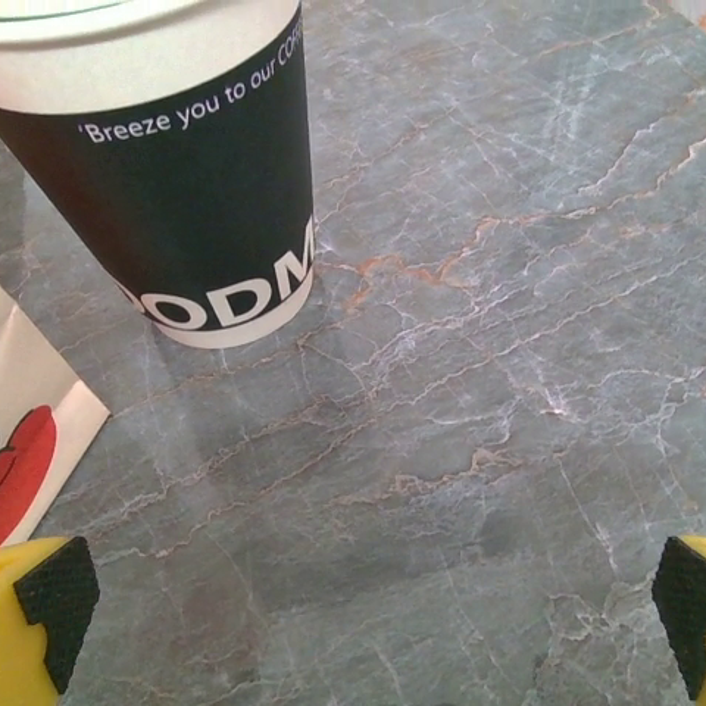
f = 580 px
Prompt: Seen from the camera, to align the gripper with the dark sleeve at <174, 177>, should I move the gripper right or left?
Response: left

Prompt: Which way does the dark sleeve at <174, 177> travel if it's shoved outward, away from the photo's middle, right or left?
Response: left

